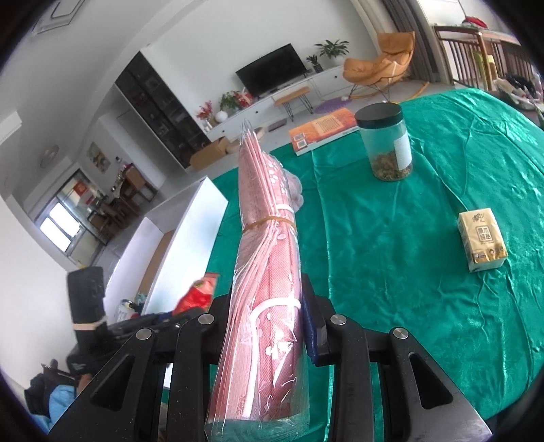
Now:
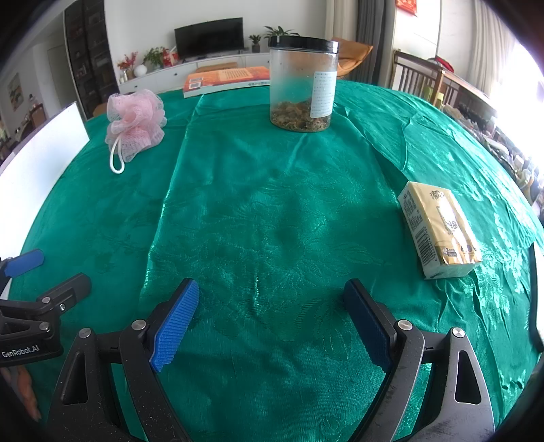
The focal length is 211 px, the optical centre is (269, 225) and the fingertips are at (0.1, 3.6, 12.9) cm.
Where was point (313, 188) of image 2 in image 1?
[409, 227]
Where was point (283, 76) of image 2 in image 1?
[374, 146]
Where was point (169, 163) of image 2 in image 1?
[319, 221]
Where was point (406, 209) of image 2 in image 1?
[460, 230]
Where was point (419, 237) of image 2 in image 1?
[466, 247]
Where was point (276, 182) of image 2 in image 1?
[388, 227]
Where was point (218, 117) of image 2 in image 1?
[336, 176]
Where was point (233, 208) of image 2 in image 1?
[368, 248]
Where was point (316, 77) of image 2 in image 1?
[395, 144]
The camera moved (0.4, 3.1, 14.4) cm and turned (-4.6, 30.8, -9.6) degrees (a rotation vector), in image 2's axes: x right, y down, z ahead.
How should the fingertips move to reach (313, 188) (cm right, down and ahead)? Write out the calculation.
Match in image 1: (409, 227)
Lens distortion: too large to triangulate
Depth by eye ≈ 17.3 cm
Right of the camera ≈ 3.8 cm
Down from the camera ≈ -3.1 cm
From the fingertips = (right, down, depth) − fingertips = (3.8, -3.1, 17.3) − (0.1, 3.6, 12.9) = (3.7, -6.7, 4.4) cm
Is that point where the fingertips would close? no
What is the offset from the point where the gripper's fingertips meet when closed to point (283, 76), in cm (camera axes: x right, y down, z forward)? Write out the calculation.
Match in image 1: (374, 146)
Lens distortion: too large to triangulate
Depth by eye ≈ 19.2 cm
Right of the camera ≈ 1.6 cm
Down from the camera ≈ -16.7 cm
From the fingertips = (right, down, depth) − fingertips = (1.6, -16.7, 19.2) − (0.1, 3.6, 12.9) = (1.5, -20.3, 6.3) cm
Is that point where the fingertips would close? no
